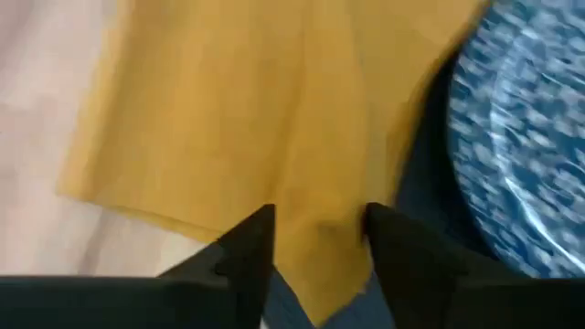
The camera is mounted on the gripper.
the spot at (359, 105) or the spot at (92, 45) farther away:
The spot at (92, 45).
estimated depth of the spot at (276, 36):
18.7 cm.
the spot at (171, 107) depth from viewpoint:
19.0 cm.
